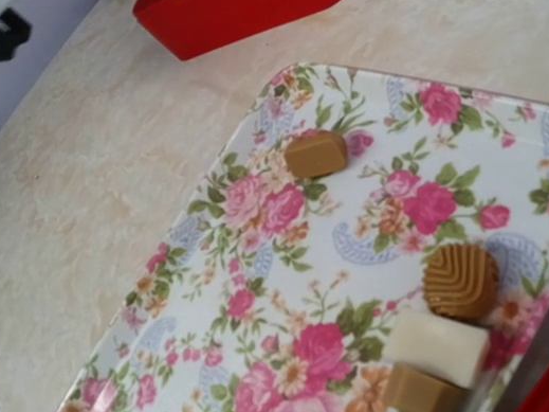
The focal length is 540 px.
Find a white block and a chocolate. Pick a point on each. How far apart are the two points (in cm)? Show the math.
White block: at (441, 346), depth ≈ 18.4 cm
Chocolate: at (462, 272), depth ≈ 19.2 cm
Offset in the image plane ≈ 2.7 cm
Depth offset = 19.2 - 18.4 = 0.8 cm
Straight-line distance = sqrt(offset in the image plane^2 + depth offset^2) = sqrt(2.7^2 + 0.8^2) = 2.8 cm
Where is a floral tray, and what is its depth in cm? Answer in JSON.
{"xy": [245, 340], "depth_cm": 25.5}
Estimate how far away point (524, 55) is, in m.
0.252
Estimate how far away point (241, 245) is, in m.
0.292
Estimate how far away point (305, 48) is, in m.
0.361
